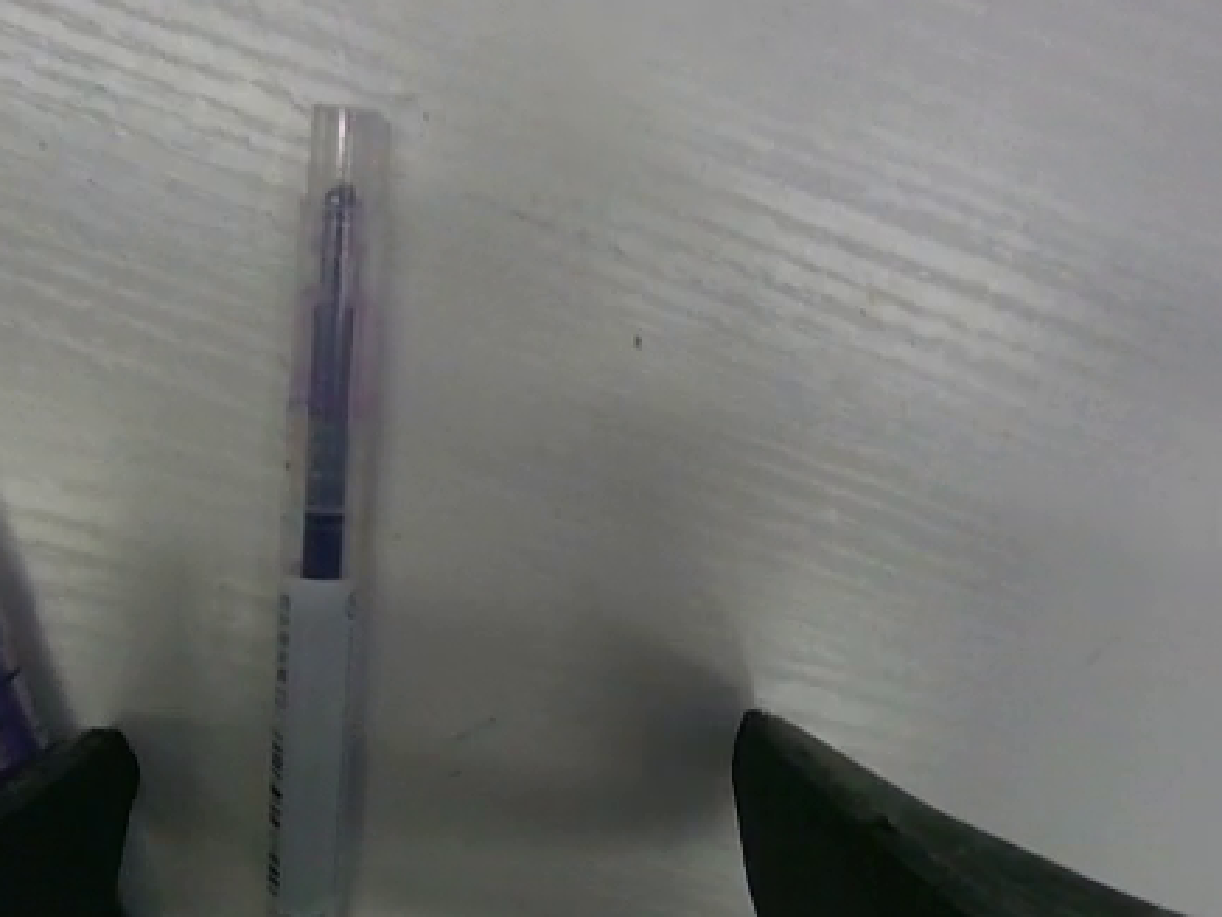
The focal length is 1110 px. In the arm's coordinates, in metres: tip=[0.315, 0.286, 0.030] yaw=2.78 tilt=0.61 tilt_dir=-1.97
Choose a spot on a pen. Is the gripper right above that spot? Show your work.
Pen: pixel (340, 220)
Where the gripper would land: (428, 749)
Gap right in the picture ≈ -0.008 m
Gap up in the picture ≈ 0.067 m
Picture right, in the arm's axes = (cos(yaw), sin(yaw)) = (cos(2.78), sin(2.78)) = (-0.935, 0.354)
Picture up, in the arm's axes = (-sin(yaw), cos(yaw)) = (-0.354, -0.935)
Move = gap right · picture right + gap up · picture up = -0.008 · (-0.935, 0.354) + 0.067 · (-0.354, -0.935) = (-0.016, -0.065) m
Target = tip + move = (0.315, 0.286) + (-0.016, -0.065) = (0.299, 0.221) m
Distance to move = √((-0.016)² + (-0.065)²) = 0.067 m
Lined up (within 0.02 m)? 0.067 ≥ 0.02, so no
